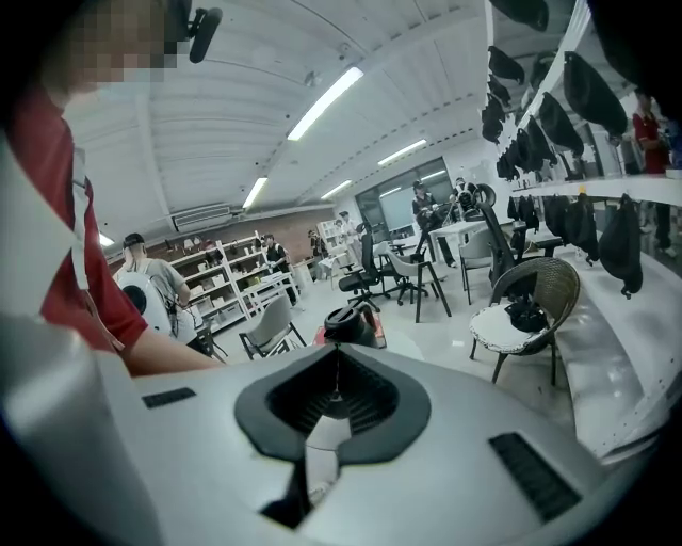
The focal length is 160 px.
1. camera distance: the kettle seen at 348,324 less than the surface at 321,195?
yes
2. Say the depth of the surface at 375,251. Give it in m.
Around 2.535 m.
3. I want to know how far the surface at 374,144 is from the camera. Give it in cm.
I'd estimate 309.2 cm.
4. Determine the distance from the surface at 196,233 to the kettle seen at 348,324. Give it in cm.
Just about 476.0 cm.
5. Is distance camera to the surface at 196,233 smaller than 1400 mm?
no
